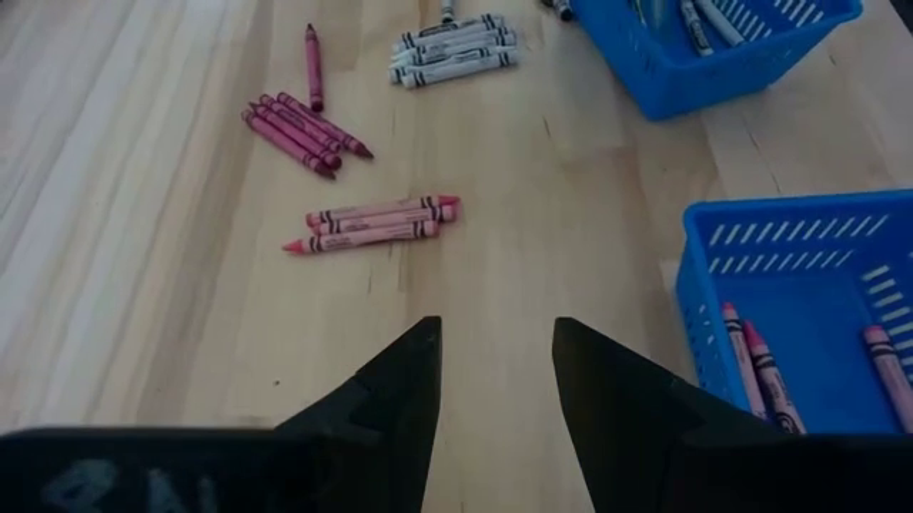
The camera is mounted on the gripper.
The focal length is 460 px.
> How far is the maroon crayon at (353, 144) laterally from where the fingertips are? Roughly is fine.
Relative to the jaws, the side-to-side position of the maroon crayon at (353, 144) is 0.08 meters to the left.
> If I wanted my jaws lined up with the pink crayon at (420, 230), how far would I slide sideways? Roughly is fine.
With respect to the gripper tips, the lateral displacement of the pink crayon at (420, 230) is 0.03 meters to the left.
> In the wrist view, how should the gripper be shifted to sit in line with the magenta crayon at (882, 354)? Roughly is fine.
In the plane perpendicular to the gripper's axis, the tool must move to align with the magenta crayon at (882, 354) by 0.18 meters to the right and 0.06 meters down.
> Teleop question: on the wrist feed, do I drive up or down to aim at the maroon crayon at (353, 144)?
Pointing the TCP at the maroon crayon at (353, 144) means moving it in the image up.
> Is the maroon crayon at (353, 144) still farther away than 0.12 meters along the line the tool tip is pointing? True or false?
True
> Along the approach vector, what's the offset from the TCP to the pink crayon at (420, 230)? Roughly is fine.
To be level with the pink crayon at (420, 230), the gripper must still advance 0.16 meters.
